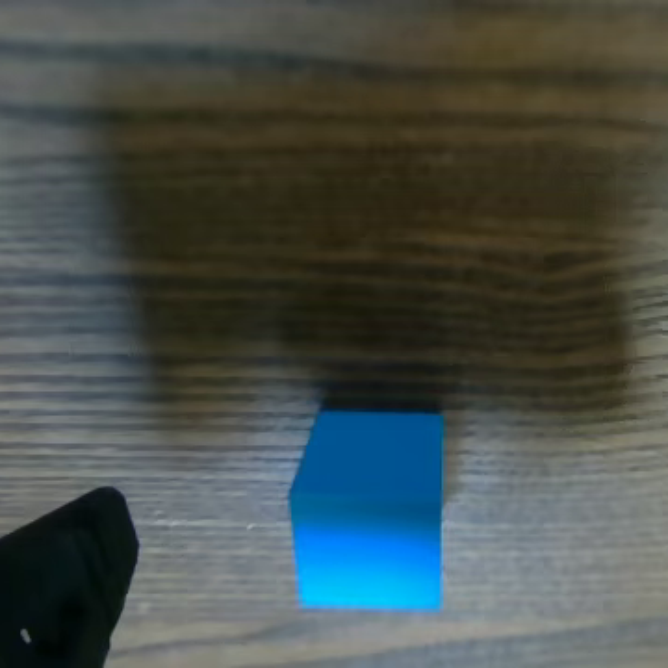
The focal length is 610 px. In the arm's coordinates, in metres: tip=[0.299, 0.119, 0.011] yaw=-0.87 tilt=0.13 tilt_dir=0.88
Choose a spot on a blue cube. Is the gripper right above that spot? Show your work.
Blue cube: at (370, 511)
Spot straight below the gripper: (424, 521)
Gap right in the image: about -0.009 m
Gap up in the image: about 0.001 m
Image right, in the arm's axes = (cos(yaw), sin(yaw)) = (cos(-0.87), sin(-0.87)) = (0.645, -0.764)
Image up, in the arm's axes = (-sin(yaw), cos(yaw)) = (0.764, 0.645)
Move = gap right * image right + gap up * image up = -0.009 * (0.645, -0.764) + 0.001 * (0.764, 0.645) = (-0.005, 0.008) m
New position = tip + move = (0.299, 0.119) + (-0.005, 0.008) = (0.294, 0.127) m
Length of the move = sqrt((-0.005)^2 + 0.008^2) = 0.009 m
Lined up (within 0.02 m)? 0.009 < 0.02, so yes
